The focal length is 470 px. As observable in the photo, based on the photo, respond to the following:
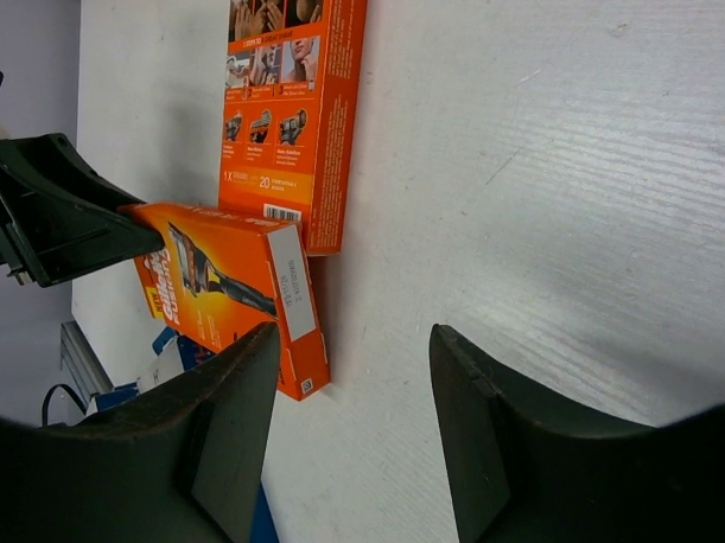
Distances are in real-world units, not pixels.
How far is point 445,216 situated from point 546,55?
0.241ft

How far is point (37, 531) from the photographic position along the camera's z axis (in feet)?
0.144

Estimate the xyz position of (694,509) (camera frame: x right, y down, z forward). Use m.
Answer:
(0.026, 0.019, 0.037)

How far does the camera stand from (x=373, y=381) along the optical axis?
0.247 metres

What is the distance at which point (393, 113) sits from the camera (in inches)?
8.90

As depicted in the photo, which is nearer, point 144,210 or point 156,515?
point 156,515

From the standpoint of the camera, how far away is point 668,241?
0.485ft

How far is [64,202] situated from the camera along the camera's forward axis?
1.026 feet

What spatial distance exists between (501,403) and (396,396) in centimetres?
15.9

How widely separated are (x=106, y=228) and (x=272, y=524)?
0.239 m

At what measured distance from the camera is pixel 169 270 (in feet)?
1.116

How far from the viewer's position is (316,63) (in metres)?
0.227

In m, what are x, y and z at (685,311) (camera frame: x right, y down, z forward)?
(0.100, 0.012, 0.146)

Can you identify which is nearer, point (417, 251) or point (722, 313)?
point (722, 313)

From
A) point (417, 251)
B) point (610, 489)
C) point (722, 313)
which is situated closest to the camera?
point (610, 489)

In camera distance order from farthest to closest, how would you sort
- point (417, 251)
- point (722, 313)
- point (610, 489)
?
point (417, 251)
point (722, 313)
point (610, 489)

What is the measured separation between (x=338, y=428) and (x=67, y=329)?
2.190ft

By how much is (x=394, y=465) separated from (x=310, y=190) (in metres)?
0.147

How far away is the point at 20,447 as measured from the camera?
0.041m

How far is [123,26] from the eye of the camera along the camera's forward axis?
0.486m

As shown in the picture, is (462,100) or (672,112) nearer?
(672,112)

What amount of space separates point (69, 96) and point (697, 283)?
772 mm

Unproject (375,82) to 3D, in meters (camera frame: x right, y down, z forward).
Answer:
(0.007, -0.095, 0.233)
